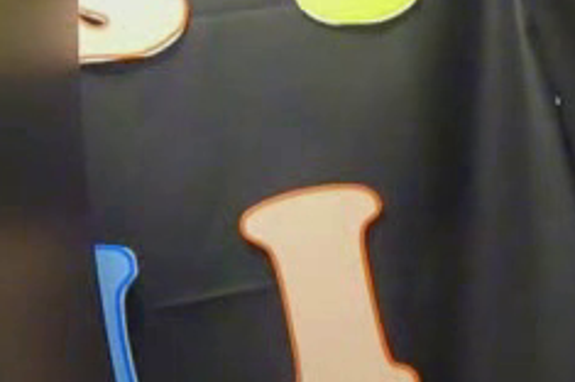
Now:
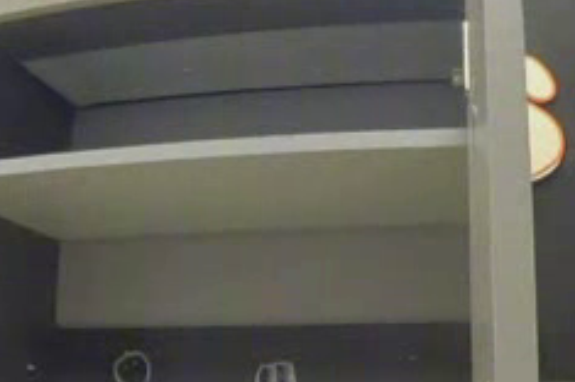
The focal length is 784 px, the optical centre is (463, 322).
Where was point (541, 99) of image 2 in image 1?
out of view
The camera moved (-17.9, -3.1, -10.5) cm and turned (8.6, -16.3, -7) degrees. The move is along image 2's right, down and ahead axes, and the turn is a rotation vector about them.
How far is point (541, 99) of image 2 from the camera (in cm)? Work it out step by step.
Match in image 1: out of view, so can't triangulate
Estimated depth ≈ 113.5 cm
